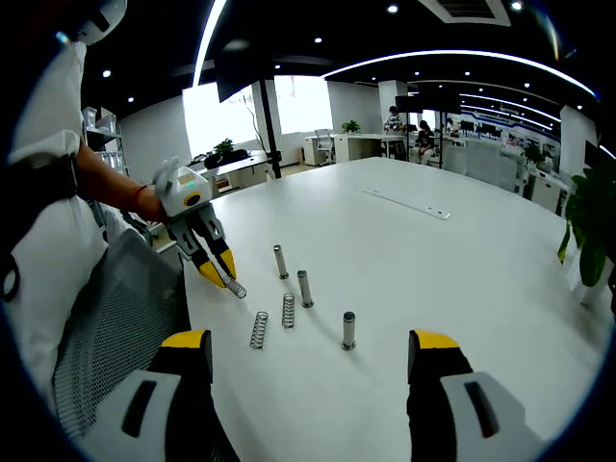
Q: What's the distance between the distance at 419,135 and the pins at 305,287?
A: 452.2 cm
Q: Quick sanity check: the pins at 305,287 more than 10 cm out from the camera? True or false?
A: true
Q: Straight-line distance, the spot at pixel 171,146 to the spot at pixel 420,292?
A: 485.9 cm
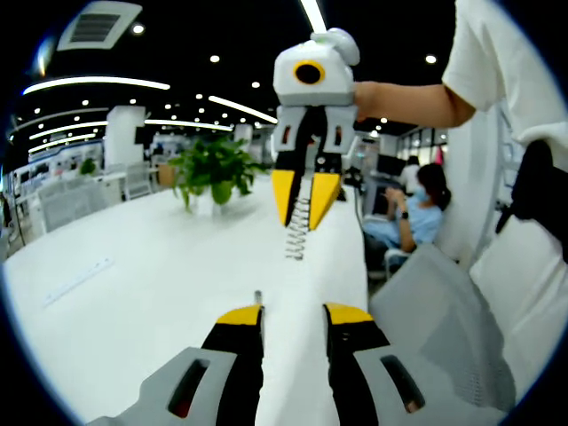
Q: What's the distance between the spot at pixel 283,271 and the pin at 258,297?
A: 15.6 cm
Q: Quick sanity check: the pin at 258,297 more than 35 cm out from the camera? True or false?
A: false
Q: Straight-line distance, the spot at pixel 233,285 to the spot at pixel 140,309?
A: 19.6 cm
